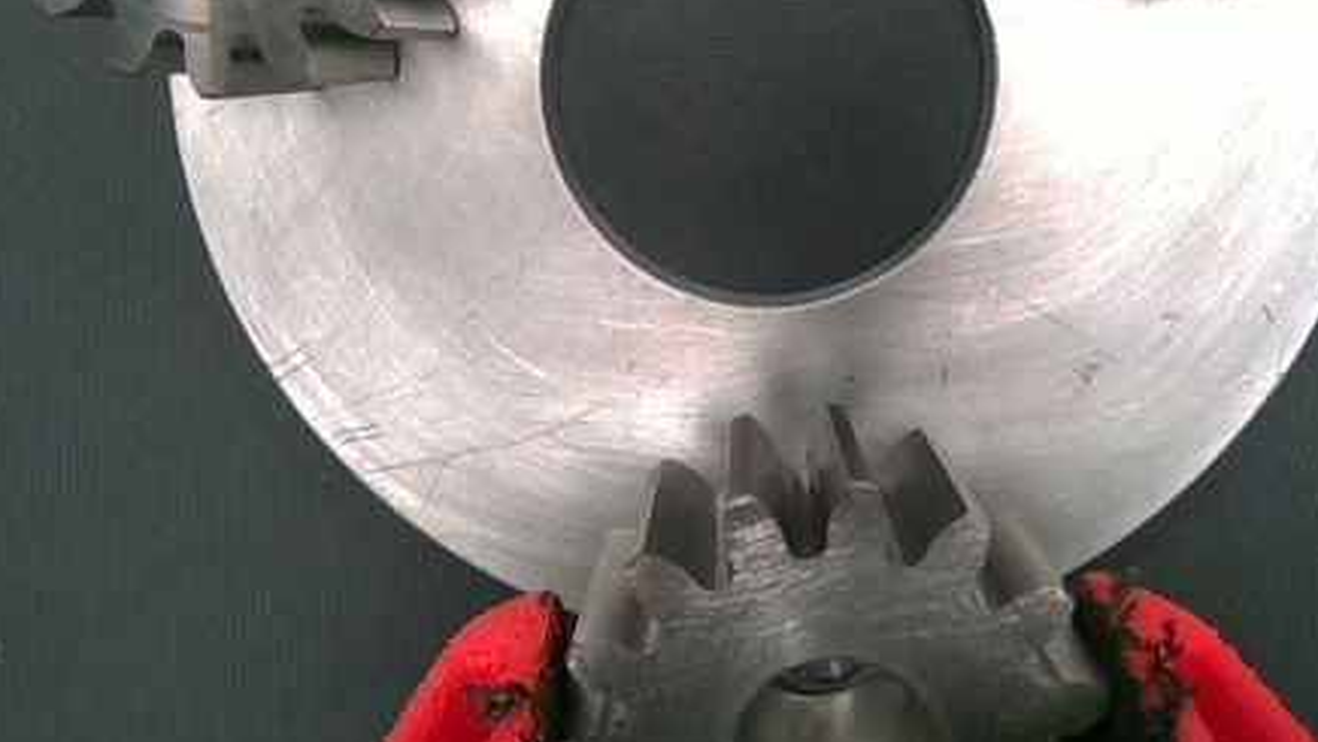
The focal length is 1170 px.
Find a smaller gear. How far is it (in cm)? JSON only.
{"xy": [922, 670], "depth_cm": 8.4}
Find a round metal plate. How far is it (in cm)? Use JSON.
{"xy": [1128, 271], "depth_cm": 13.3}
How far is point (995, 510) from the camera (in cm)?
9.9
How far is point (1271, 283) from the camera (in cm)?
13.2
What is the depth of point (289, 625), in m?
0.154
